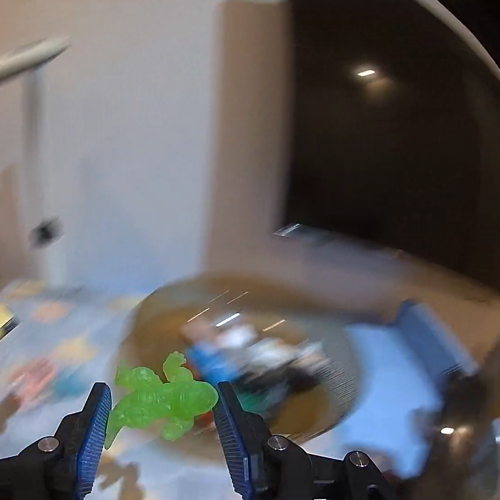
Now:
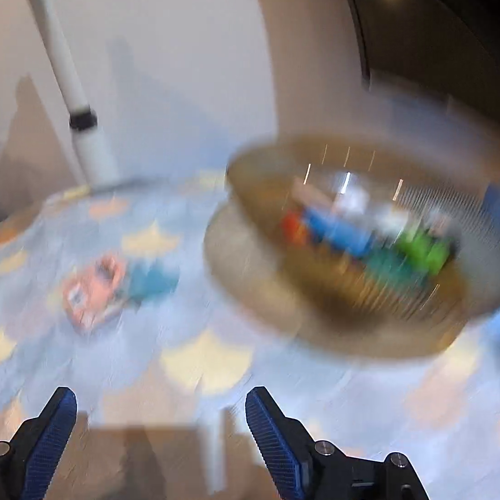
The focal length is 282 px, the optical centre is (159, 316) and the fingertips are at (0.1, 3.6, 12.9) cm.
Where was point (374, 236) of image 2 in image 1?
[247, 367]
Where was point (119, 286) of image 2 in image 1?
[49, 383]
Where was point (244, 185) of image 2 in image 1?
[158, 311]
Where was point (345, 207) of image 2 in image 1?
[227, 341]
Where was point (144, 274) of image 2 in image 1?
[67, 377]
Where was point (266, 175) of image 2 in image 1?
[177, 304]
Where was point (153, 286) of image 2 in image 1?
[72, 387]
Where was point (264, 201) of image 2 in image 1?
[168, 327]
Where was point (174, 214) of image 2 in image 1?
[100, 329]
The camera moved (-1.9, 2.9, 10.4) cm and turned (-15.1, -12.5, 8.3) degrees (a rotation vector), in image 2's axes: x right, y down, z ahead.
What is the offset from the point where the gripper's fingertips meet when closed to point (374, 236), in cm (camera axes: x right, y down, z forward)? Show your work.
Same point in image 1: (247, 367)
Lens distortion: too large to triangulate
Depth by eye ≈ 18.0 cm
Right of the camera ≈ 18.3 cm
Down from the camera ≈ -6.8 cm
Offset = (right, down, depth) − fingertips = (18.3, -6.8, 18.0) − (0.1, 3.6, 12.9) = (18.2, -10.4, 5.1) cm
Between the fingers? no
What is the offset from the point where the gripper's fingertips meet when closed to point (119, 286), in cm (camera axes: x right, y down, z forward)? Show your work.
Same point in image 1: (49, 383)
Lens distortion: too large to triangulate
Depth by eye ≈ 20.7 cm
Right of the camera = (x − centre x) × depth / focal length = (119 − 159) × 20.7 / 282 = -2.9 cm
Down from the camera = (y − centre y) × depth / focal length = (286 − 316) × 20.7 / 282 = -2.2 cm
Offset = (right, down, depth) − fingertips = (-2.9, -2.2, 20.7) − (0.1, 3.6, 12.9) = (-3.0, -5.8, 7.8) cm
Between the fingers? no
